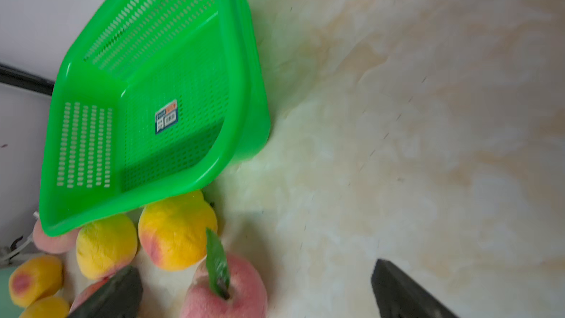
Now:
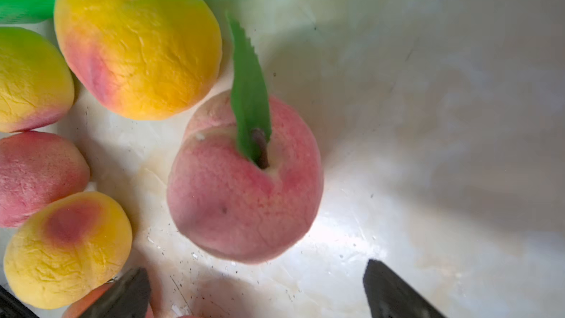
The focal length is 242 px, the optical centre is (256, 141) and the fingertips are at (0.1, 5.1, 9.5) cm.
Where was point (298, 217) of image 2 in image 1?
out of view
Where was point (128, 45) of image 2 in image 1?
[168, 236]
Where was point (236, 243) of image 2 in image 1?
out of view
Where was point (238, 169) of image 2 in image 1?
[210, 300]
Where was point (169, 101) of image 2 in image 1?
[186, 260]
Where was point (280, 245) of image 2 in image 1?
out of view
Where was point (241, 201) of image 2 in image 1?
[210, 317]
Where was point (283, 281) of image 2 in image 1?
out of view
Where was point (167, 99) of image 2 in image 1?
[185, 259]
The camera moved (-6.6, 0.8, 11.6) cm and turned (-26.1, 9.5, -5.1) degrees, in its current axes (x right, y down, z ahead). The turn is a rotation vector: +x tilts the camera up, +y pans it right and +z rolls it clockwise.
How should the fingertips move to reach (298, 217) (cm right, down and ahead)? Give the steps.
Match in image 1: out of view, so can't triangulate
Depth: about 9.2 cm
Right of the camera: about 1.6 cm
Down from the camera: about 2.7 cm
From the fingertips = (right, down, depth) - fingertips = (1.6, 2.7, 9.2) - (0.1, 5.1, 9.5) = (1.5, -2.4, -0.3) cm
Would the fingertips close on that exact spot? no
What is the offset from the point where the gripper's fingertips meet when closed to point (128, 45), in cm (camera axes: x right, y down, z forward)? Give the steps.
Match in image 1: (168, 236)
Lens distortion: small, but non-square pixels can throw off triangulation
Depth: about 10.1 cm
Right of the camera: about -5.4 cm
Down from the camera: about -3.7 cm
From the fingertips = (right, down, depth) - fingertips = (-5.4, -3.7, 10.1) - (0.1, 5.1, 9.5) = (-5.5, -8.8, 0.6) cm
Would the fingertips close on that exact spot? no
